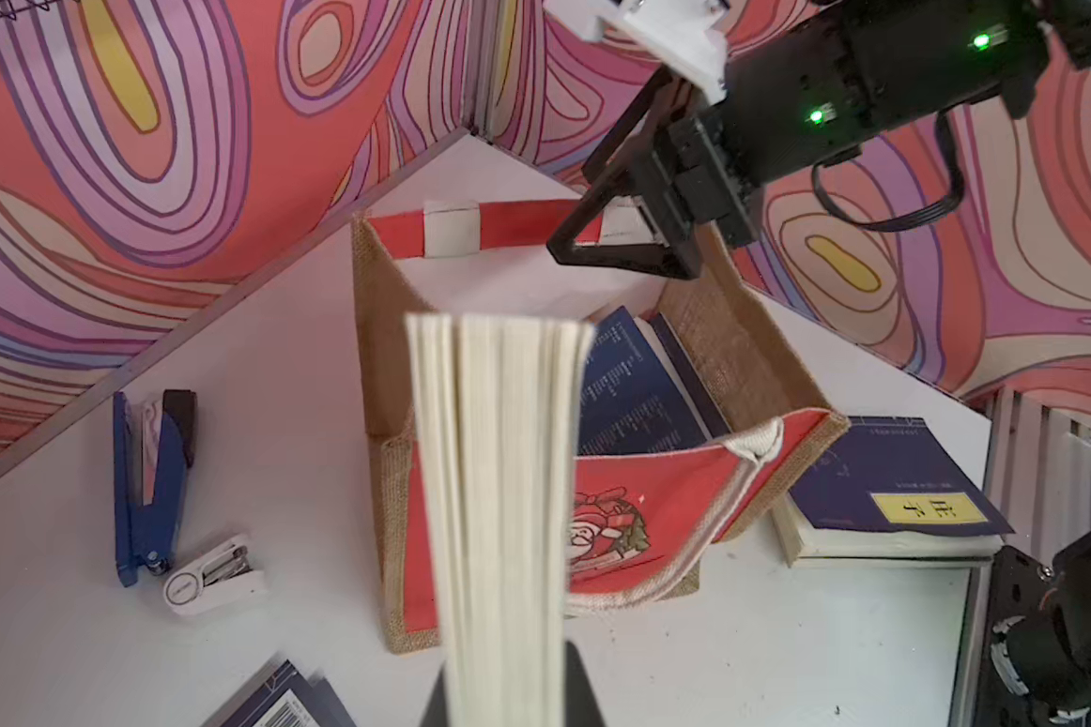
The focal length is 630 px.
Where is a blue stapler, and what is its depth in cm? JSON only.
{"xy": [161, 457], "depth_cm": 50.7}
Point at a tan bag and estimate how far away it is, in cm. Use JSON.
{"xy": [713, 488], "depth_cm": 36.1}
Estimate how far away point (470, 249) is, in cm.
43.6
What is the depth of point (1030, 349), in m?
0.675
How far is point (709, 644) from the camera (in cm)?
49.5
